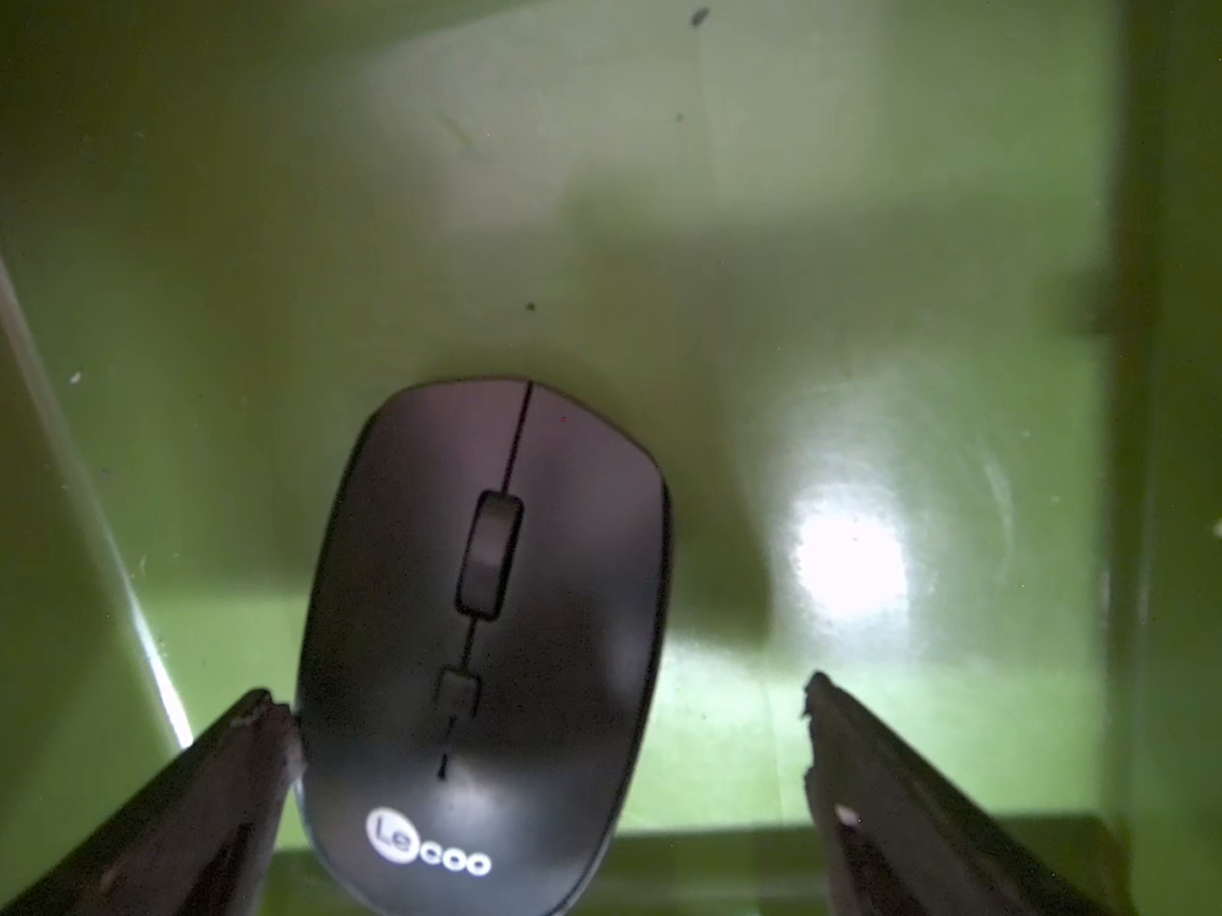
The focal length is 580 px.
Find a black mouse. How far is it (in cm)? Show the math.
Pixel: (483, 631)
Opposite edges: (307, 620), (652, 684)
Span in the image = sqrt((652 - 307)^2 + (684 - 620)^2) = 351 px
True span: about 6.2 cm
Distance from the camera = focal length * true span / span in the image = 580 * 6.2 / 351 = 10.2 cm
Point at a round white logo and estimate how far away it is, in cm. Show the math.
Pixel: (392, 831)
Opposite edges: (365, 822), (474, 876)
Span in the image = sqrt((474 - 365)^2 + (876 - 822)^2) = 122 px
True span: about 2.2 cm
Distance from the camera = focal length * true span / span in the image = 580 * 2.2 / 122 = 10.5 cm
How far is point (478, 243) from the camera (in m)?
0.102
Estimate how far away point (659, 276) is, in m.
0.099
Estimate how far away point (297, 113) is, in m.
0.101
